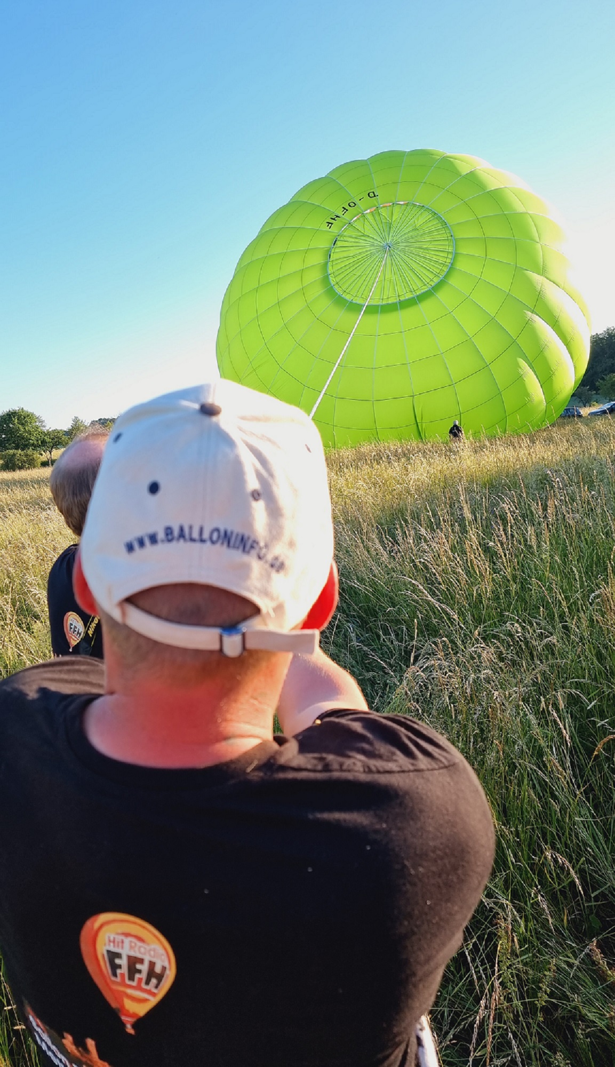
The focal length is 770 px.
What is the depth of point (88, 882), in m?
0.887
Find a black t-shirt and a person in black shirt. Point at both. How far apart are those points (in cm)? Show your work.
Black t-shirt: at (70, 612), depth ≈ 205.2 cm
Person in black shirt: at (60, 575), depth ≈ 210.3 cm
Gap across the image ≈ 10.6 cm
Depth gap = 210.3 − 205.2 = 5.1 cm
Straight-line distance = √(gap across the image² + depth gap²) = √(10.6² + 5.1²) = 11.8 cm
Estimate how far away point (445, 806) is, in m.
0.947
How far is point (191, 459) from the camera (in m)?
0.952
